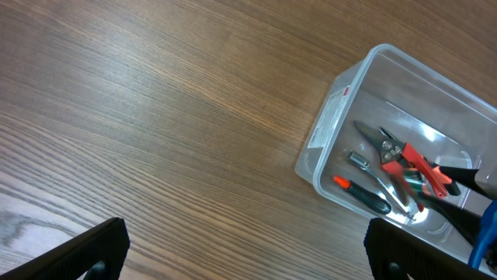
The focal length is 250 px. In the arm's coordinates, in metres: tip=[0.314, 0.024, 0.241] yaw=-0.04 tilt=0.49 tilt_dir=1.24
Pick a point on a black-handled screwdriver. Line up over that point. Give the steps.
Black-handled screwdriver: at (375, 202)
Going straight down, the gripper lands at: (219, 166)
Error right in the picture ≈ 0.224 m
Error up in the picture ≈ -0.051 m
Picture right, in the arm's axes = (cos(yaw), sin(yaw)) = (cos(-0.04), sin(-0.04)) = (0.999, -0.040)
Picture up, in the arm's axes = (-sin(yaw), cos(yaw)) = (0.040, 0.999)
Move = error right × picture right + error up × picture up = 0.224 × (0.999, -0.040) + (-0.051) × (0.040, 0.999) = (0.222, -0.060) m
New position = tip + move = (0.314, 0.024) + (0.222, -0.060) = (0.536, -0.036) m
Length of the move = √(0.222² + (-0.060)²) = 0.230 m
Lined up before the move (within 0.02 m)? 0.230 ≥ 0.02, so no
